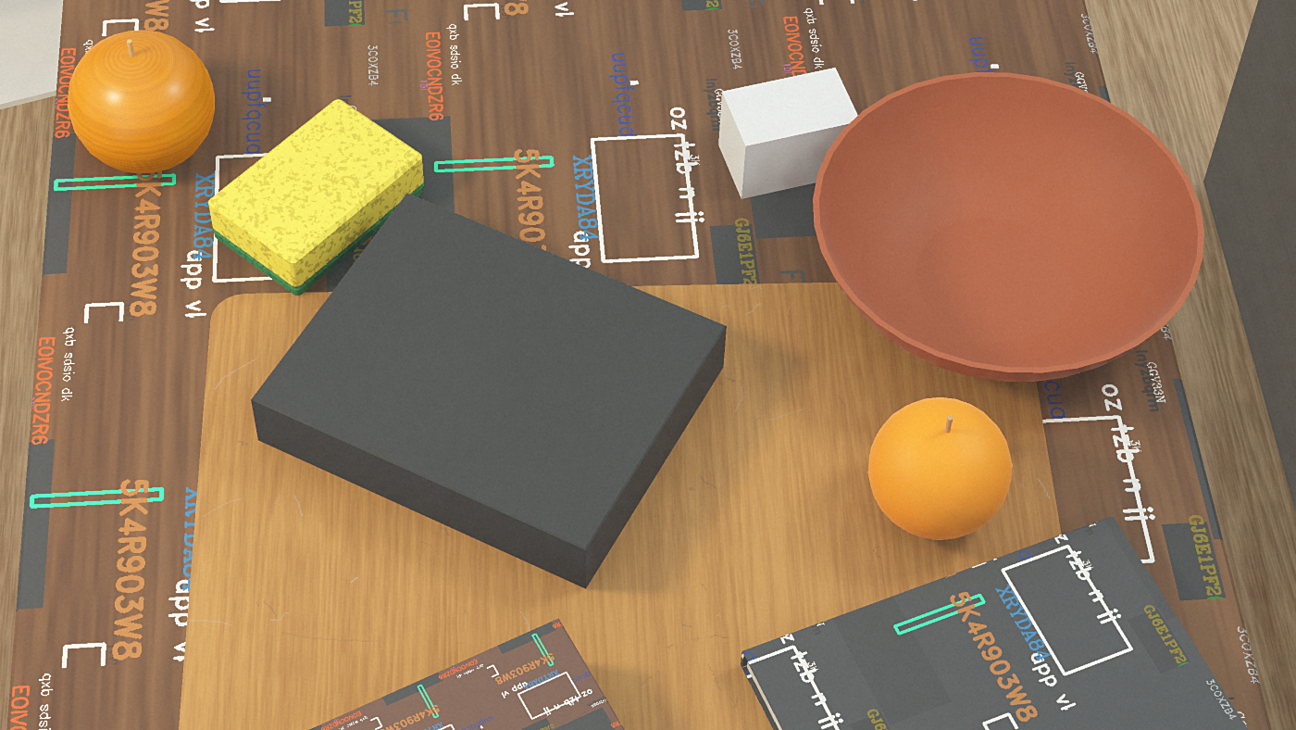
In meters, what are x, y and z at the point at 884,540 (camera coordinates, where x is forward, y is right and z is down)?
(1.169, 0.109, 0.081)

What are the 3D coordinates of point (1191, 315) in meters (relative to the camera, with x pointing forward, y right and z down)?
(2.140, 0.461, -0.042)

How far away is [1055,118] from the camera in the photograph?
127.7cm

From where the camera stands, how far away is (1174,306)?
1187mm

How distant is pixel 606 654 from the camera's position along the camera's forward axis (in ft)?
3.705

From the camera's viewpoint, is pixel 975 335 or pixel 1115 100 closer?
pixel 975 335

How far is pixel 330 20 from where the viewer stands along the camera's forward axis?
135.9 cm

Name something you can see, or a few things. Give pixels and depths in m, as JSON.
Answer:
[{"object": "bowl", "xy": [1007, 225], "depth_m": 1.278}, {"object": "block", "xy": [782, 130], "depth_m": 1.265}]

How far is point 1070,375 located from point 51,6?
136.6 centimetres

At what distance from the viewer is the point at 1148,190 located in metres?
1.255

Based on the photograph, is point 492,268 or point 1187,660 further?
point 492,268

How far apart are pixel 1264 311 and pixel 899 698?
1.067 meters

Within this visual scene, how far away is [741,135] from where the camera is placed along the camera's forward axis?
126.2cm

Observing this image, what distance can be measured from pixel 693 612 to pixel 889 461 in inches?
4.39

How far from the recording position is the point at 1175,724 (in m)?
1.099

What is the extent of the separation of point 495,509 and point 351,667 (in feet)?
0.311

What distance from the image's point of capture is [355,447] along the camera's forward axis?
1.154 m

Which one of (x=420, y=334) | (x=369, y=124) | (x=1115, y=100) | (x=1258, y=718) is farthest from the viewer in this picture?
(x=1115, y=100)
